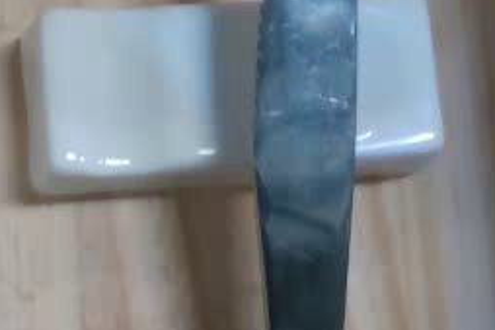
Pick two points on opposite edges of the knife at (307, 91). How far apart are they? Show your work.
Actual size ~ 1.5 cm
Opposite edges: (258, 90), (355, 92)
Apparent size = sqrt((355 - 258)**2 + (92 - 90)**2) = 97 px
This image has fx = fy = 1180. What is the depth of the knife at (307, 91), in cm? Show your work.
Depth = focal length * actual size / apparent size = 1180 * 1.5 / 97 = 18.2 cm
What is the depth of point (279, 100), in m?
0.185
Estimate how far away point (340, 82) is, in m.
0.185
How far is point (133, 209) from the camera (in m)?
0.230
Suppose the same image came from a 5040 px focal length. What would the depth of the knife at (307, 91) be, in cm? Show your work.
Depth = focal length * actual size / apparent size = 5040 * 1.5 / 97 = 77.9 cm
